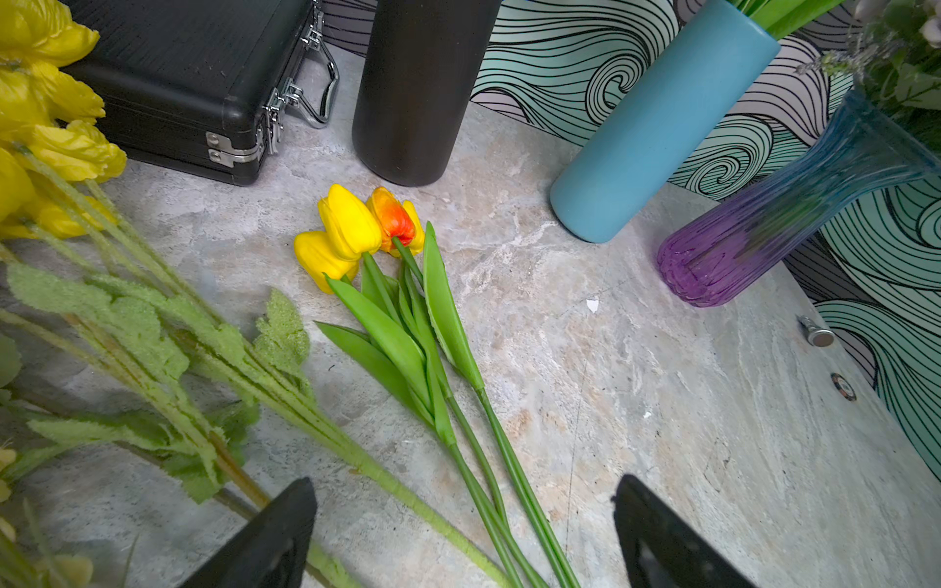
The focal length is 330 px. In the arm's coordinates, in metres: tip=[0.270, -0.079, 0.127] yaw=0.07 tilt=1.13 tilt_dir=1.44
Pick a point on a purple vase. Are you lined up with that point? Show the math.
Purple vase: pixel (769, 227)
Where the gripper would land if lowered straight down: (382, 520)
Error right in the picture ≈ 0.364 m
Error up in the picture ≈ 0.253 m
Picture right, in the arm's axes = (cos(yaw), sin(yaw)) = (cos(0.07), sin(0.07)) = (0.998, 0.070)
Picture up, in the arm's axes = (-sin(yaw), cos(yaw)) = (-0.070, 0.998)
Move = error right × picture right + error up × picture up = 0.364 × (0.998, 0.070) + 0.253 × (-0.070, 0.998) = (0.346, 0.278) m
Target = tip + move = (0.270, -0.079) + (0.346, 0.278) = (0.616, 0.199) m
Length of the move = √(0.346² + 0.278²) = 0.444 m
Lined up (within 0.02 m)? 0.444 ≥ 0.02, so no
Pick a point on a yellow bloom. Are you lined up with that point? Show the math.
Yellow bloom: pixel (315, 254)
Where the gripper would land if lowered straight down: (382, 520)
Error right in the picture ≈ -0.072 m
Error up in the picture ≈ 0.143 m
Picture right, in the arm's axes = (cos(yaw), sin(yaw)) = (cos(0.07), sin(0.07)) = (0.998, 0.070)
Picture up, in the arm's axes = (-sin(yaw), cos(yaw)) = (-0.070, 0.998)
Move = error right × picture right + error up × picture up = -0.072 × (0.998, 0.070) + 0.143 × (-0.070, 0.998) = (-0.082, 0.138) m
Target = tip + move = (0.270, -0.079) + (-0.082, 0.138) = (0.188, 0.059) m
Length of the move = √((-0.082)² + 0.138²) = 0.161 m
Lined up (within 0.02 m)? 0.161 ≥ 0.02, so no
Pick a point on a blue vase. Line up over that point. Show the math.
Blue vase: pixel (723, 50)
Where the gripper would land if lowered straight down: (382, 520)
Error right in the picture ≈ 0.195 m
Error up in the picture ≈ 0.292 m
Picture right, in the arm's axes = (cos(yaw), sin(yaw)) = (cos(0.07), sin(0.07)) = (0.998, 0.070)
Picture up, in the arm's axes = (-sin(yaw), cos(yaw)) = (-0.070, 0.998)
Move = error right × picture right + error up × picture up = 0.195 × (0.998, 0.070) + 0.292 × (-0.070, 0.998) = (0.174, 0.305) m
Target = tip + move = (0.270, -0.079) + (0.174, 0.305) = (0.444, 0.226) m
Length of the move = √(0.174² + 0.305²) = 0.351 m
Already lined up (within 0.02 m)? 0.351 ≥ 0.02, so no
